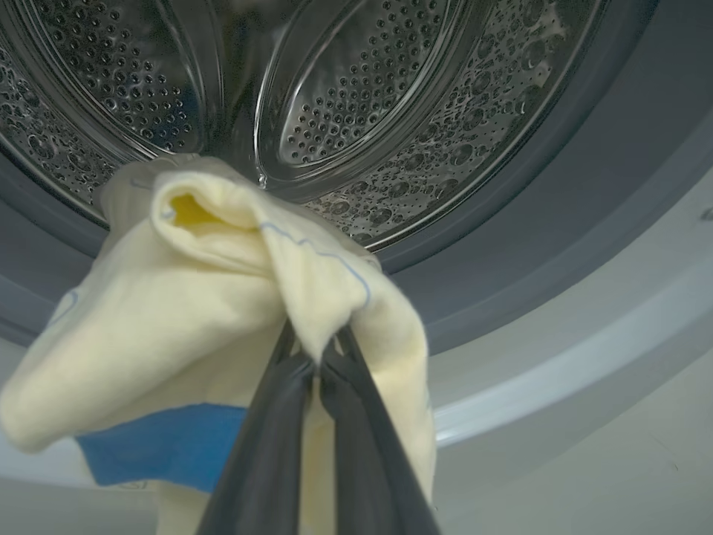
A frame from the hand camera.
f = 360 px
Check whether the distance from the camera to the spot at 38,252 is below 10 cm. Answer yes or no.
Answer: no
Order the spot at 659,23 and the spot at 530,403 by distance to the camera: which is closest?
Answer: the spot at 659,23
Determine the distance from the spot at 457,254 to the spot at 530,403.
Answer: 11.2 cm
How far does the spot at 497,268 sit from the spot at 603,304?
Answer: 7.3 cm
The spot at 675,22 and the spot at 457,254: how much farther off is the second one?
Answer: 6.7 cm
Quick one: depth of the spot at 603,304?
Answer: 21.0 cm
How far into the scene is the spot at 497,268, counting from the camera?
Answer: 18.5 cm
